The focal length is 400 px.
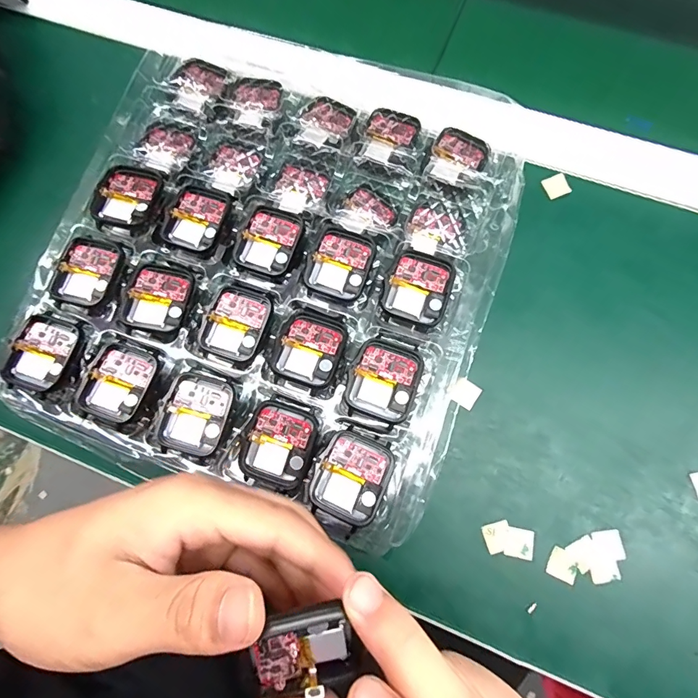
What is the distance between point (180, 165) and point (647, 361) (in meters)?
0.33

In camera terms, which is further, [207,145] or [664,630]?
[207,145]

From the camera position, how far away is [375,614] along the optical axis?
0.428 ft

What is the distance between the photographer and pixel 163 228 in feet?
0.83

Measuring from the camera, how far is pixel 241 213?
0.26m

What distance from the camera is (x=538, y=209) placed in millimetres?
277

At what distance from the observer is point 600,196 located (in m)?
0.28

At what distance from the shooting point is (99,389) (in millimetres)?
227

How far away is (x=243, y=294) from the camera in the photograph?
24.4 cm

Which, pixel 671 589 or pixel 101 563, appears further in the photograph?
pixel 671 589

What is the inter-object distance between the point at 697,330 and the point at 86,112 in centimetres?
45.6

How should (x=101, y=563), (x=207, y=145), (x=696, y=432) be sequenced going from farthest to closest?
(x=207, y=145), (x=696, y=432), (x=101, y=563)

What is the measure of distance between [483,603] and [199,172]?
0.32 m

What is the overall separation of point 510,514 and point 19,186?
0.40m

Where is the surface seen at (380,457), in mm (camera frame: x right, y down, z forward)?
(17, 59, 219)

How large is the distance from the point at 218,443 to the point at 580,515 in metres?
0.21

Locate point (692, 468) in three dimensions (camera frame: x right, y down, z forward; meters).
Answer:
(0.198, 0.069, 0.241)

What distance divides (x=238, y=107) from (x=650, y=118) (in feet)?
2.69

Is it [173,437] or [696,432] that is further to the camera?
[696,432]

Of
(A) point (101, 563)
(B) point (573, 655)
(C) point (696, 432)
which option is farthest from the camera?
(C) point (696, 432)

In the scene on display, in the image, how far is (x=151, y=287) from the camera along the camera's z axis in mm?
242

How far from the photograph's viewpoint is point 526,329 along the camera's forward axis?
10.23 inches

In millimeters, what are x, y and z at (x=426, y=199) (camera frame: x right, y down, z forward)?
(49, -96, 259)
